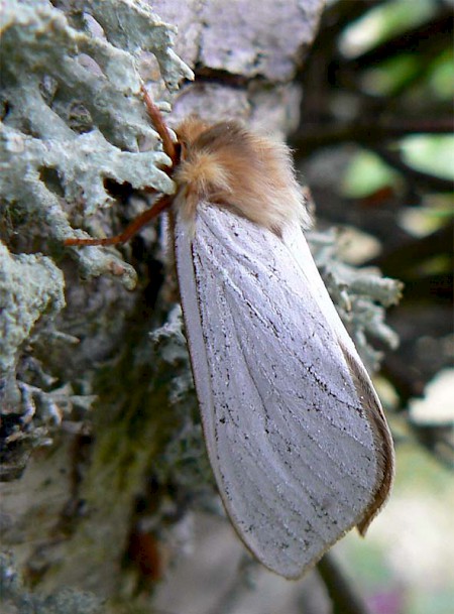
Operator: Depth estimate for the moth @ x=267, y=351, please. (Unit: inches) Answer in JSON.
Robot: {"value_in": 2.5}
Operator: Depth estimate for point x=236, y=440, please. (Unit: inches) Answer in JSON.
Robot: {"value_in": 2.4}
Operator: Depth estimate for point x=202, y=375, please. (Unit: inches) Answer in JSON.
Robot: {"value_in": 2.4}
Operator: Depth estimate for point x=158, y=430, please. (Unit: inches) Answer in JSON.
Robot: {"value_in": 2.9}
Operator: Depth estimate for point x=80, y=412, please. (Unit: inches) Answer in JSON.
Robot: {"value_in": 2.6}
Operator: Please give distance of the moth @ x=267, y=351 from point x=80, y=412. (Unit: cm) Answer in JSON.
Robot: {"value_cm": 1.3}
